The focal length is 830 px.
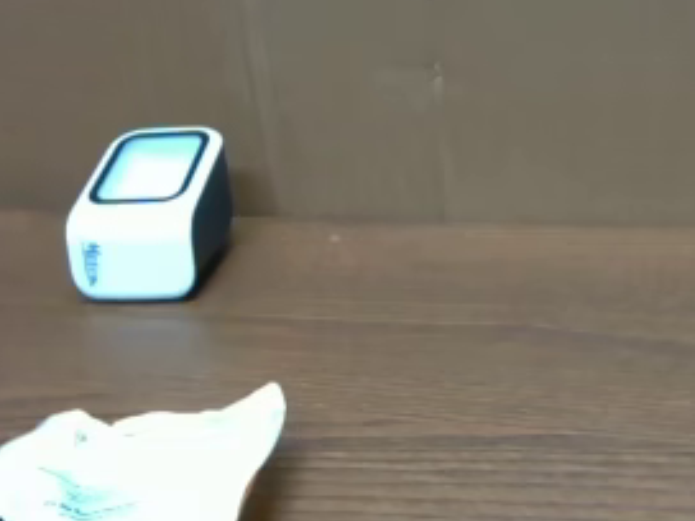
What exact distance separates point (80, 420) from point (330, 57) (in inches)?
13.38

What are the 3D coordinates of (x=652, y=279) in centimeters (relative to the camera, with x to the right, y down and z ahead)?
(19.9, 1.2, 52.1)

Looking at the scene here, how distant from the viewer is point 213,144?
61.8cm

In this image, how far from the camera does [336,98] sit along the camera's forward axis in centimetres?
64.3

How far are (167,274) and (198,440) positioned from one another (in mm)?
208

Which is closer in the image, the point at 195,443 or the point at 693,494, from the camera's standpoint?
the point at 693,494

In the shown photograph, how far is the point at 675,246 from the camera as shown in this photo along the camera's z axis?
55.7cm

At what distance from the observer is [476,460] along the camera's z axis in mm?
389

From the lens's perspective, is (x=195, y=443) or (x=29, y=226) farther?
(x=29, y=226)

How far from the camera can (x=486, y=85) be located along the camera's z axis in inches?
23.41

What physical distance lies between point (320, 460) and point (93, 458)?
0.337 ft

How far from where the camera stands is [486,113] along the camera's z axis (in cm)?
60.4

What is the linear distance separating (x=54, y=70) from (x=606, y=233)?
47.7 cm

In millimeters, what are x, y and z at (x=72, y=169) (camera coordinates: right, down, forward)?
(-241, -81, 766)

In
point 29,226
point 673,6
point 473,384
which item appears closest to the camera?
point 473,384

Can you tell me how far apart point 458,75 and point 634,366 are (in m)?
0.262

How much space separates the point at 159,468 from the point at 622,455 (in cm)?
20.9

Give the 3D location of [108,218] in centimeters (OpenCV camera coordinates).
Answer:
(-15.7, -2.8, 57.2)

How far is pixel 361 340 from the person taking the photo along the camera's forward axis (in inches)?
19.82

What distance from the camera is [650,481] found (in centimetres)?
35.8

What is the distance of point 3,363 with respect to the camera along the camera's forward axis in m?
0.536

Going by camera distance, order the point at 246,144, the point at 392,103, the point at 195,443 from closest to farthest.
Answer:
1. the point at 195,443
2. the point at 392,103
3. the point at 246,144
